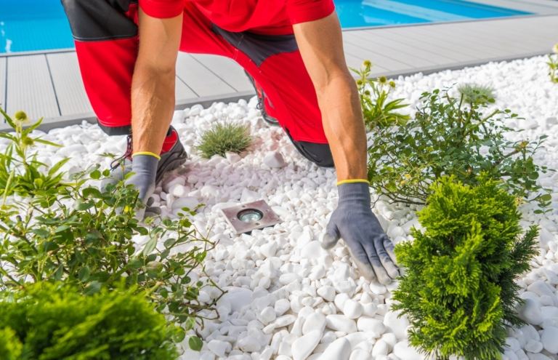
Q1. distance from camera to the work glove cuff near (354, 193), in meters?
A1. About 1.663m

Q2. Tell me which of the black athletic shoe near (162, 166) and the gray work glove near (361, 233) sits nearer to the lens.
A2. The gray work glove

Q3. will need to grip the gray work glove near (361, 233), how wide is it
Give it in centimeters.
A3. About 13.1cm

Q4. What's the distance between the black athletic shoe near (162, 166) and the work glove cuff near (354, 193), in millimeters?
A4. About 569mm

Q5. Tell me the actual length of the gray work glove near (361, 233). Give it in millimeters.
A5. About 238mm

